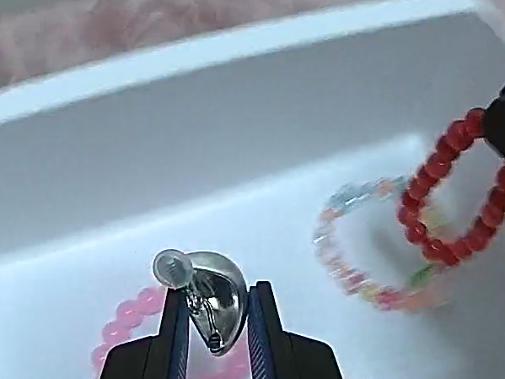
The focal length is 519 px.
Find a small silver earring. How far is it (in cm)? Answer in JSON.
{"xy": [209, 296], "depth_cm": 11.8}
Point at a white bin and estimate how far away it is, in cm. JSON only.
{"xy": [36, 131], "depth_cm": 18.1}
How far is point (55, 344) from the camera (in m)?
0.226
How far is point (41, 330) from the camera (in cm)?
22.9
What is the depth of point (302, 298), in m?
0.239
